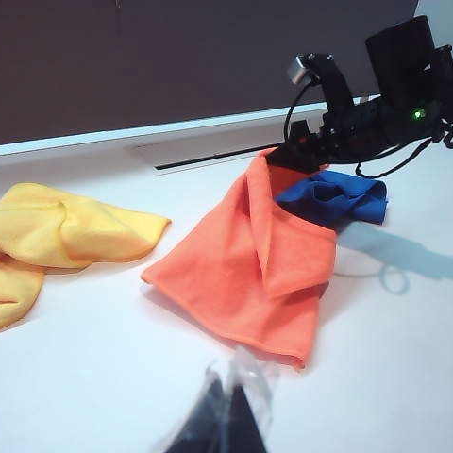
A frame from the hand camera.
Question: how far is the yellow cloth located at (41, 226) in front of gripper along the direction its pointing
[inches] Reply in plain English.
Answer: Along the gripper's pointing direction, the yellow cloth located at (41, 226) lies ahead of the fingertips by 13.7 in.

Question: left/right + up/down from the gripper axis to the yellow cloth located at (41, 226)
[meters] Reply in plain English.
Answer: The sideways and vertical offset from the gripper's axis to the yellow cloth located at (41, 226) is 0.241 m to the left and 0.149 m down.

